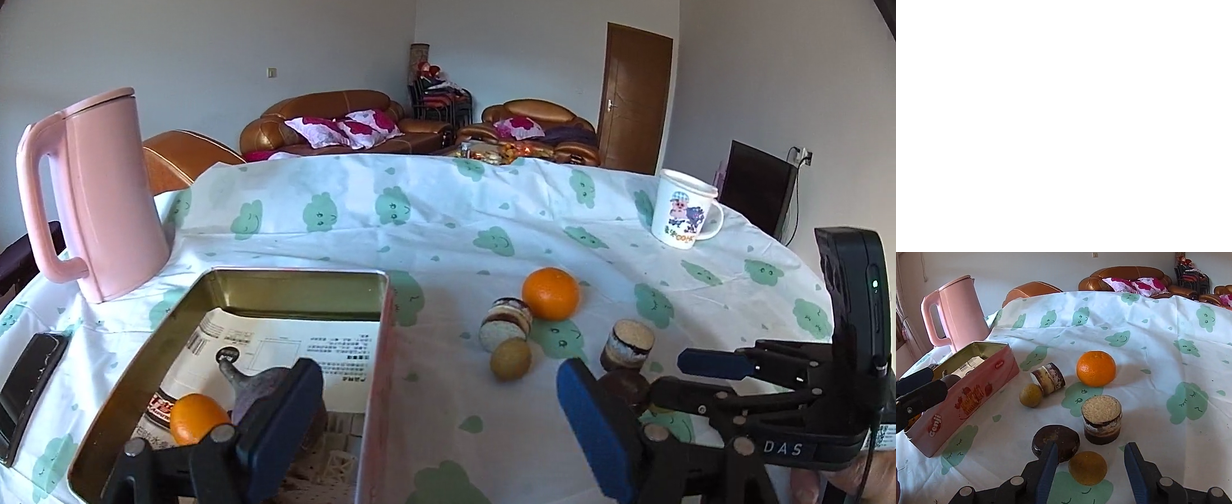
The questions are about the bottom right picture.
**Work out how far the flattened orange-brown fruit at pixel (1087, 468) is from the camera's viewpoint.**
~11.7 centimeters

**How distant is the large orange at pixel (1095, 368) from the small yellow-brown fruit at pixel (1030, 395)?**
~7.7 centimeters

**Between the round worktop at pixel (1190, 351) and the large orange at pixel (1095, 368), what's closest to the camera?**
the large orange

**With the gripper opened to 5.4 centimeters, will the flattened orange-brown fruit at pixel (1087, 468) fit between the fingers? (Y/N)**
Y

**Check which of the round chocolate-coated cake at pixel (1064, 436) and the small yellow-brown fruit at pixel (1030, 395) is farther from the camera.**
the small yellow-brown fruit

